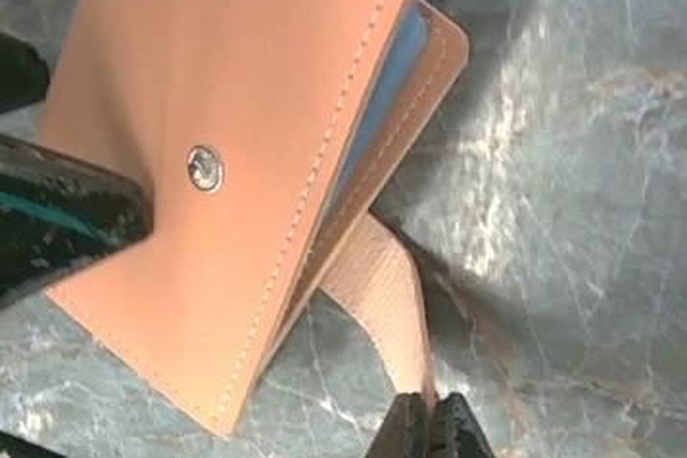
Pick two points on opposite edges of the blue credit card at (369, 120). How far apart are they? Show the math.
Real span ≈ 3.7 cm
Edges: (328, 205), (421, 18)
Span in the image = √((421 − 328)² + (205 − 18)²) = 209 px
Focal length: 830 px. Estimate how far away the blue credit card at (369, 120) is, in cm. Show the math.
Distance from the camera = focal length × real span ÷ span in the image = 830 × 3.7 ÷ 209 = 14.7 cm
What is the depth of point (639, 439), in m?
0.163
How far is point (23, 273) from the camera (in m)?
0.149
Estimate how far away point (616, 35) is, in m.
0.145
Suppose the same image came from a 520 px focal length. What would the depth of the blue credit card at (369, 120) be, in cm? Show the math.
Distance from the camera = focal length × real span ÷ span in the image = 520 × 3.7 ÷ 209 = 9.2 cm
